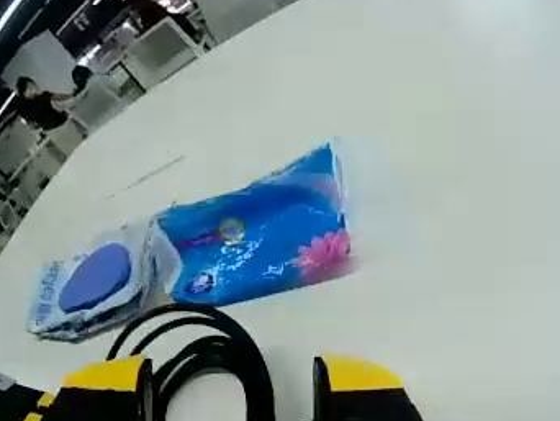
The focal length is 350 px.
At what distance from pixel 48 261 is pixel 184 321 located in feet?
1.27

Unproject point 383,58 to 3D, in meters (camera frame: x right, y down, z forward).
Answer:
(0.116, -0.159, 0.332)

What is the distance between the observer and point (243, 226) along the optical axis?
234 millimetres

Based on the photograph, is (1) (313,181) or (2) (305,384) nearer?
(2) (305,384)

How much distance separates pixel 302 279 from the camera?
0.20 meters

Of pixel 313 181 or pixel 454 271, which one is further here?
pixel 313 181

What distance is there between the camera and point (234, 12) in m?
1.38

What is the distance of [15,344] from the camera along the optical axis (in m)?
0.32

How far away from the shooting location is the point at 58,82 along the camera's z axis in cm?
329.9

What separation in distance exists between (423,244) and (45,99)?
3979mm

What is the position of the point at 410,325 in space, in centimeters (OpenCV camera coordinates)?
(6.2, 5.2, 14.7)

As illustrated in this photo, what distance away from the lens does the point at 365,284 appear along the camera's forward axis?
0.572 feet

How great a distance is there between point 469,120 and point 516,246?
0.11 metres

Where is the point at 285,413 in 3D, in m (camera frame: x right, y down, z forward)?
(0.006, 0.096, 0.144)

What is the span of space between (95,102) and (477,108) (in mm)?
3246

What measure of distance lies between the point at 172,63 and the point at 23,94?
1.98 metres

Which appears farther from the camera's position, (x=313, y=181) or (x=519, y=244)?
(x=313, y=181)

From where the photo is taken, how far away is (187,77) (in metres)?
0.80

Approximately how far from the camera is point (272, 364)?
0.549 ft

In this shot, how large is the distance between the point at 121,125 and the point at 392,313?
89.8cm

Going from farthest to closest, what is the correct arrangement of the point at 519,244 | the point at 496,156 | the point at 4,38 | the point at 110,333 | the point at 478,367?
the point at 4,38 → the point at 110,333 → the point at 496,156 → the point at 519,244 → the point at 478,367

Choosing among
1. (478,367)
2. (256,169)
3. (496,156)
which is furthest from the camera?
(256,169)

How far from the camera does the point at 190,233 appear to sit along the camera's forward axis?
0.784 feet
